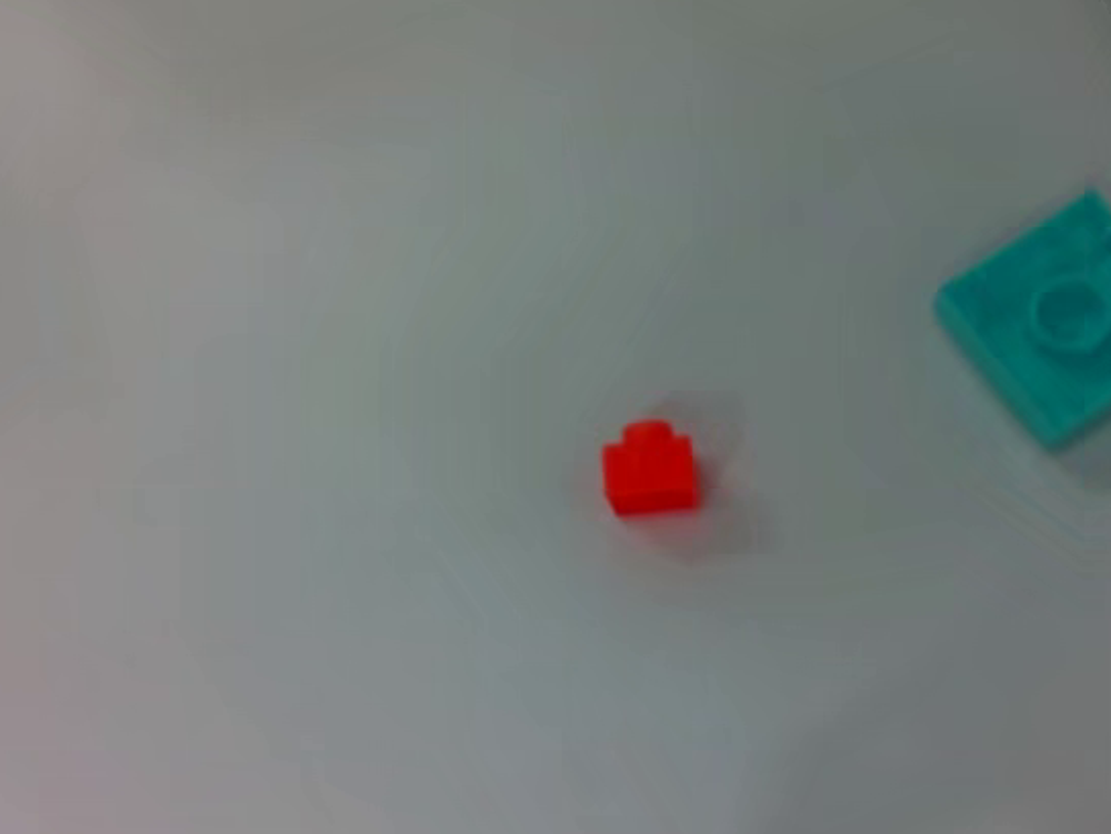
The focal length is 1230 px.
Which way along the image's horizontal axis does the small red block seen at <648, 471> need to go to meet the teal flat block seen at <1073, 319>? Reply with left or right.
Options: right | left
right
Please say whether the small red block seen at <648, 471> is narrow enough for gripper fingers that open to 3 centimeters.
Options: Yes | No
Yes
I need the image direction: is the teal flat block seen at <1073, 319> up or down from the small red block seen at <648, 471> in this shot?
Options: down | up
up
